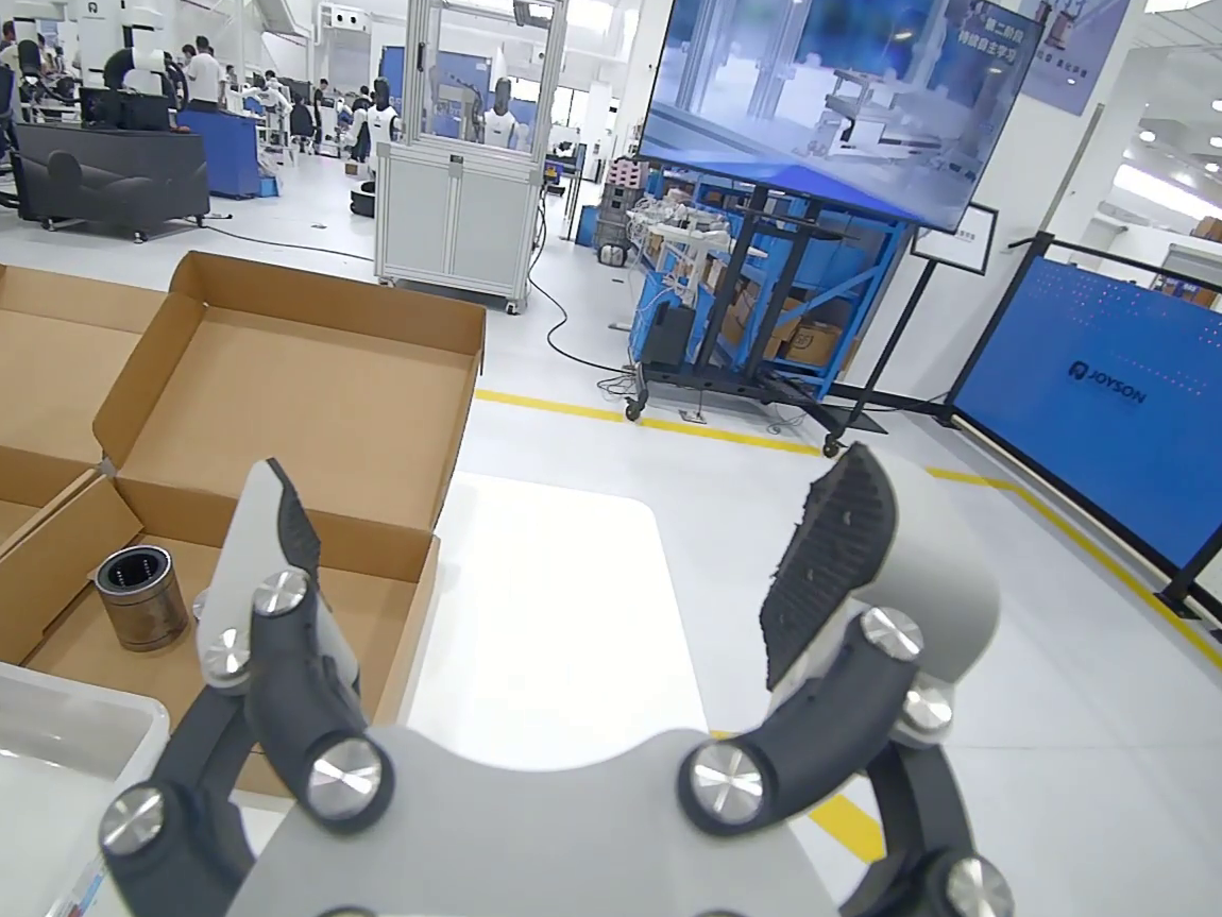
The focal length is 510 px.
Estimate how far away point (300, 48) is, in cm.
588.3
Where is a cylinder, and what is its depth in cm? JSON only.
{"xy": [138, 588], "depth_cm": 37.4}
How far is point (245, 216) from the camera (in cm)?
419.8
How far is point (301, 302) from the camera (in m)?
0.542
